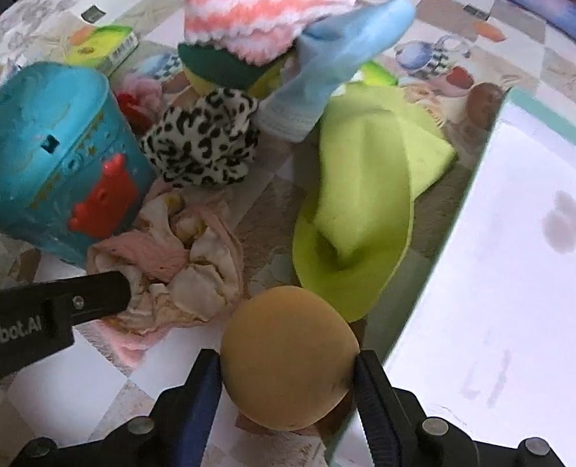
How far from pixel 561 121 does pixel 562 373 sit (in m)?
0.152

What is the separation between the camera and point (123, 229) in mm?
184

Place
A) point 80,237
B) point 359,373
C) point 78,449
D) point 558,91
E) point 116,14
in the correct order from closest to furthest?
point 78,449 < point 359,373 < point 80,237 < point 558,91 < point 116,14

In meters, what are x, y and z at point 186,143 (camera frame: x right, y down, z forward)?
(-0.039, -0.036, 0.133)

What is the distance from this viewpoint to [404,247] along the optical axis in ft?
0.436

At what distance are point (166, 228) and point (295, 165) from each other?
0.081 metres

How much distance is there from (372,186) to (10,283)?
225 millimetres

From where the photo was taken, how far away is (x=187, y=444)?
7.2cm

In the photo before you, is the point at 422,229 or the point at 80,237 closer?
the point at 80,237

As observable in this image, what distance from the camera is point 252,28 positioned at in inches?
6.11

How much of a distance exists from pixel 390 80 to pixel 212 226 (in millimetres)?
133

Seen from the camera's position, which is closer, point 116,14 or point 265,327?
point 265,327

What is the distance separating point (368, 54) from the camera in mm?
123

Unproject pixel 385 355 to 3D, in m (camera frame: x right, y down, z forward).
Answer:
(0.046, 0.056, 0.155)

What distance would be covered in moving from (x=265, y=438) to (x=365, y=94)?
0.559ft

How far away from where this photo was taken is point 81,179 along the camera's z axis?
0.134 m

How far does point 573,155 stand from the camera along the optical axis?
17.8cm

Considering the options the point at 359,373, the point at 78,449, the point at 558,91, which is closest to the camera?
the point at 78,449

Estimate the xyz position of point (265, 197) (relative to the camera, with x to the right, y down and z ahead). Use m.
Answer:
(-0.012, -0.019, 0.192)

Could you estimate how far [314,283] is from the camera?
0.157 meters

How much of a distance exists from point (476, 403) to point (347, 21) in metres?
0.176

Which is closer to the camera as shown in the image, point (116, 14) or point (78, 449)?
point (78, 449)

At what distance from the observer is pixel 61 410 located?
0.487 ft
